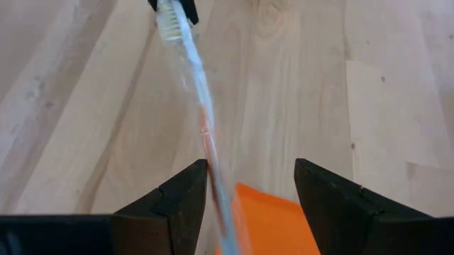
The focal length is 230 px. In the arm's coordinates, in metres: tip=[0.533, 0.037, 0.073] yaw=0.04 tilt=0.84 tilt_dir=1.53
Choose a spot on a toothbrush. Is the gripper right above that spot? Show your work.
Toothbrush: pixel (174, 27)
Going straight down, the gripper lands at: (235, 193)
Error right in the picture ≈ -0.040 m
Error up in the picture ≈ 0.065 m
Picture right, in the arm's axes = (cos(yaw), sin(yaw)) = (cos(0.04), sin(0.04)) = (0.999, 0.040)
Picture up, in the arm's axes = (-sin(yaw), cos(yaw)) = (-0.040, 0.999)
Move = error right * picture right + error up * picture up = -0.040 * (0.999, 0.040) + 0.065 * (-0.040, 0.999) = (-0.043, 0.063) m
Target = tip + move = (0.533, 0.037) + (-0.043, 0.063) = (0.490, 0.100) m
Length of the move = sqrt((-0.043)^2 + 0.063^2) = 0.076 m
Lined up (within 0.02 m)? 0.076 >= 0.02, so no
